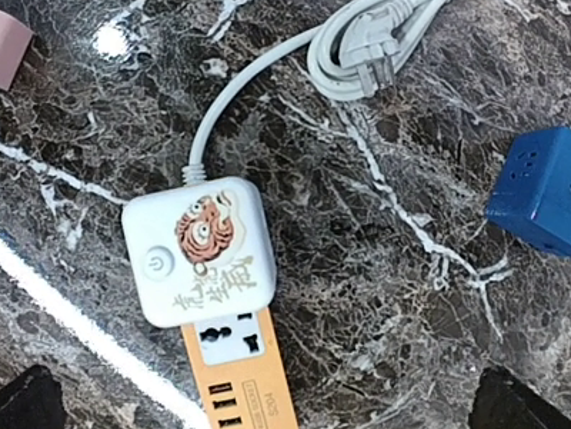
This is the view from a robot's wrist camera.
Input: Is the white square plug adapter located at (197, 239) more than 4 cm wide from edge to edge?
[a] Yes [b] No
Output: a
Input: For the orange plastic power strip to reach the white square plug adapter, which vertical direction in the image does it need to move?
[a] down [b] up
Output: b
